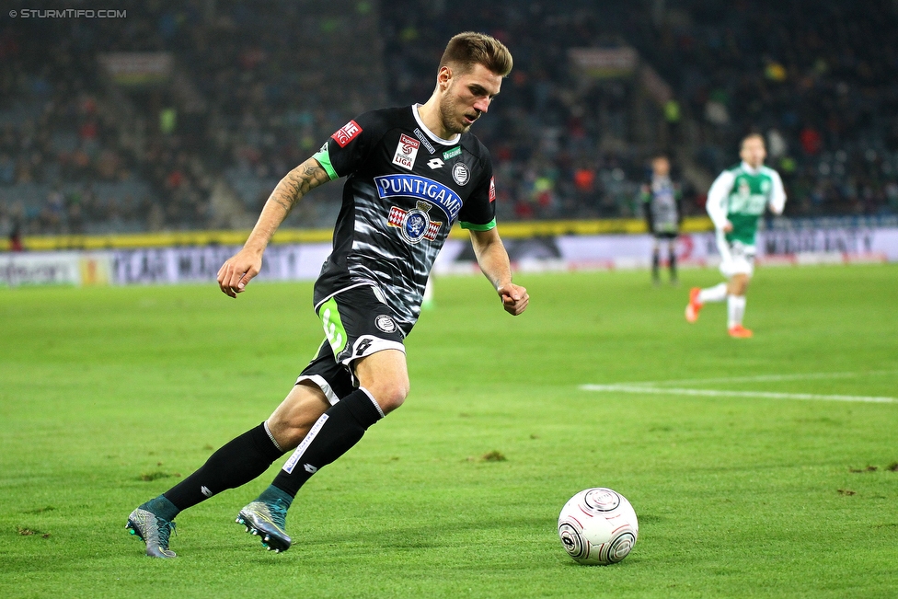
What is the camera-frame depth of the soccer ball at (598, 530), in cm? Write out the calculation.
Opposite edges: (557, 525), (638, 525)
True span parallel to the image plane ≈ 29.1 cm
Apparent span = 638 - 557 = 81 px
Focal length ≈ 2520 px
Depth = focal length × true span / apparent span = 2520 × 29.1 / 81 = 905.3 cm
